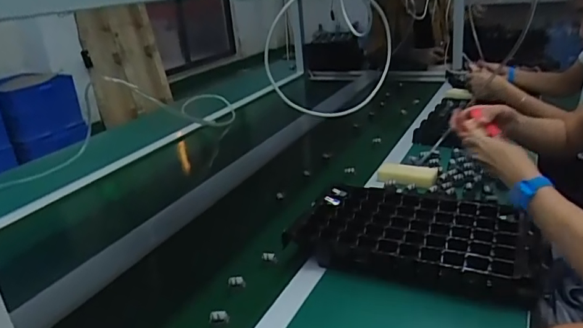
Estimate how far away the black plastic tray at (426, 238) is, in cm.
78.0
